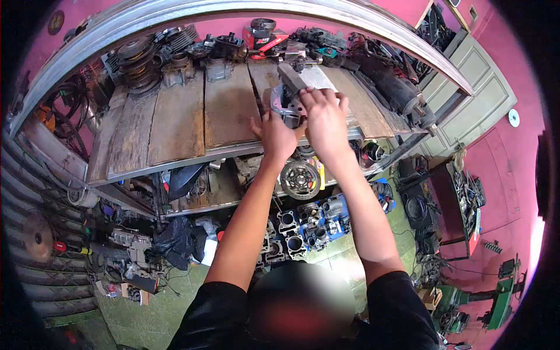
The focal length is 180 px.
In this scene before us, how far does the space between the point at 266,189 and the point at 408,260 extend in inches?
81.46

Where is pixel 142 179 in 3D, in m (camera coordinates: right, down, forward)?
(-0.879, 0.021, 0.960)

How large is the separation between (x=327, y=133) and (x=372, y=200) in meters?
0.146

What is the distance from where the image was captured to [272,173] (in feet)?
1.307

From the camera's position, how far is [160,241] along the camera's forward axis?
3.172 ft

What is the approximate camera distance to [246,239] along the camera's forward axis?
328 mm

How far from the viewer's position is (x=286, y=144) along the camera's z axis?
41.4 cm

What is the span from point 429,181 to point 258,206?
6.656 ft

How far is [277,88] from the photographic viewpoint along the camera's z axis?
0.435 meters

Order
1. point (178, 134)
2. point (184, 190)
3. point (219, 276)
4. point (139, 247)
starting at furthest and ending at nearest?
point (139, 247)
point (184, 190)
point (178, 134)
point (219, 276)

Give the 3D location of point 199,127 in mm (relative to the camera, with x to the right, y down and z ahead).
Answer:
(-217, -139, 470)

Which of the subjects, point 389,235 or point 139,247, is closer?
point 389,235

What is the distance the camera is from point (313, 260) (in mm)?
1397

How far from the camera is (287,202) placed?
4.538 feet

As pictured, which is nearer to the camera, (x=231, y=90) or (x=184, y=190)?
(x=231, y=90)

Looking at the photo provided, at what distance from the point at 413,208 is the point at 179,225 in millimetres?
2257

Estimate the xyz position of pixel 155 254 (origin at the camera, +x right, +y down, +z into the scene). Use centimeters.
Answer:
(-84.8, 55.6, 98.3)

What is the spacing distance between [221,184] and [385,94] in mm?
962

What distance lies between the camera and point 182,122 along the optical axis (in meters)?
0.468

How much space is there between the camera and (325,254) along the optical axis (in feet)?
4.659

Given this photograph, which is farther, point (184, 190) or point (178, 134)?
point (184, 190)

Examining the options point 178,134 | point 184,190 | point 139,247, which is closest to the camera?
point 178,134

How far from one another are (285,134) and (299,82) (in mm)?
130
